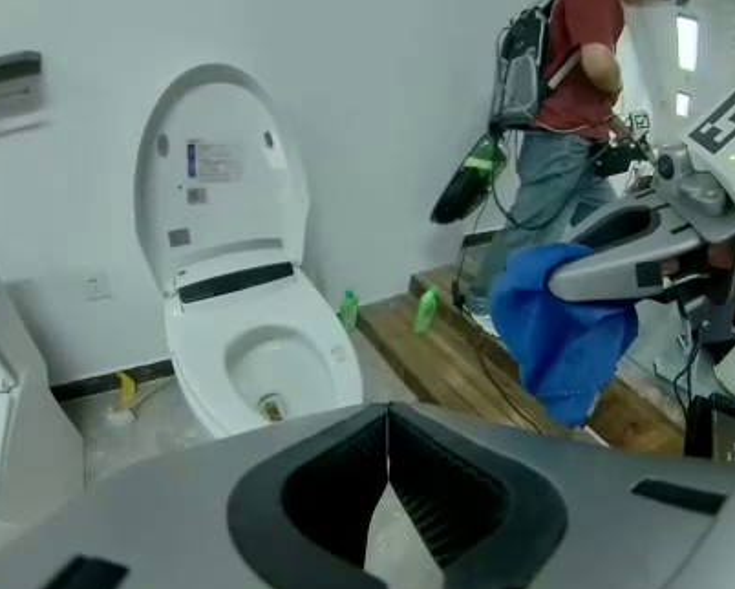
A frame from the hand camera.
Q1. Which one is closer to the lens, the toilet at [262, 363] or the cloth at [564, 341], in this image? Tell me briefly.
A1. the cloth

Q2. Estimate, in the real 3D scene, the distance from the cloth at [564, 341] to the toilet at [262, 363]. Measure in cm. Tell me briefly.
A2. About 80 cm apart.

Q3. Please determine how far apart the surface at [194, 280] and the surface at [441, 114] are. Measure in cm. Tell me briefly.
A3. Around 106 cm, point to point.

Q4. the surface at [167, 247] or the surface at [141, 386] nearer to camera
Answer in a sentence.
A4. That's the surface at [167, 247].

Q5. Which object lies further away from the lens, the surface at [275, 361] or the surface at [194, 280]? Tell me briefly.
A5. The surface at [275, 361].

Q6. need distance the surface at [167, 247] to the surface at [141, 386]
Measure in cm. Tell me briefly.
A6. Just about 68 cm.

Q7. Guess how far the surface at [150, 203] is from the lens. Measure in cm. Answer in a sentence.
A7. I'd say 54 cm.

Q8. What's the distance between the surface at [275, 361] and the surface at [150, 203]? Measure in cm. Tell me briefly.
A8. Estimated: 54 cm.

